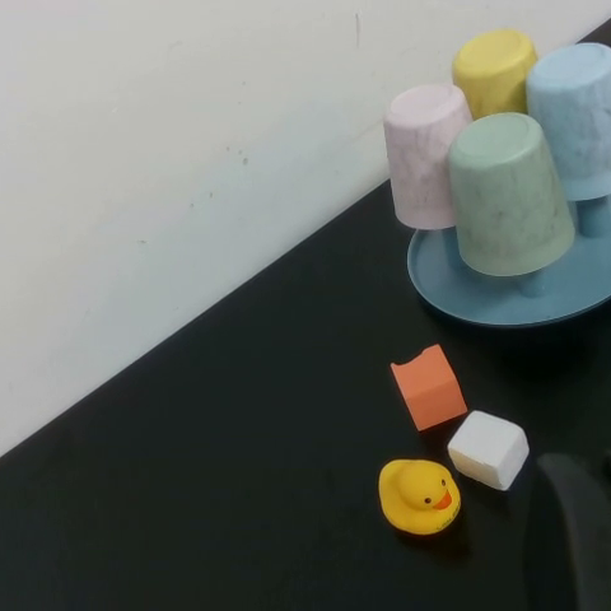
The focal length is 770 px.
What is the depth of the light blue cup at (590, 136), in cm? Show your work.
Actual span: about 9.9 cm
Endpoints: (561, 48), (609, 192)
Span in the image = sqrt((609 - 561)^2 + (192 - 48)^2) = 152 px
Depth = focal length * actual span / span in the image = 770 * 9.9 / 152 = 50.2 cm
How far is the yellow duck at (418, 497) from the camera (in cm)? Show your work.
Actual span: about 4.6 cm
Endpoints: (379, 497), (460, 497)
Span in the image = 460 - 379 = 81 px
Depth = focal length * actual span / span in the image = 770 * 4.6 / 81 = 43.7 cm
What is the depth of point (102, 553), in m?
0.531
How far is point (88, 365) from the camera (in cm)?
66.9
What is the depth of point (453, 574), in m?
0.422
